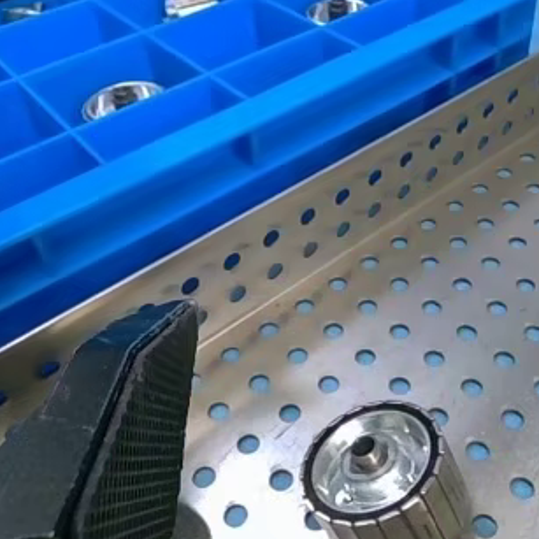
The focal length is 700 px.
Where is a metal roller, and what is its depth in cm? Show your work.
Location: (383, 485)
Endpoints: (321, 526), (450, 454)
Size in pixels = sqrt((450 - 321)^2 + (526 - 454)^2) = 148 px
True size ≈ 3.3 cm
Depth = focal length * true size / size in pixels = 700 * 3.3 / 148 = 15.6 cm
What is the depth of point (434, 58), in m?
0.262
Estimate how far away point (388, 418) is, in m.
0.168
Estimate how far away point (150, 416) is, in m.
0.078
